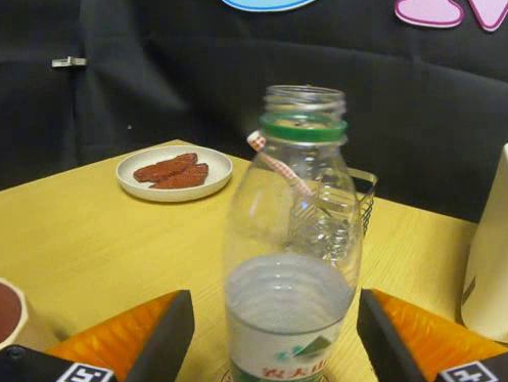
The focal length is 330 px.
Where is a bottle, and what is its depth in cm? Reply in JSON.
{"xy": [294, 218], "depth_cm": 11.2}
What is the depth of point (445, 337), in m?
0.094
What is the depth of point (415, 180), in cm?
54.3
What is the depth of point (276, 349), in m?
0.116
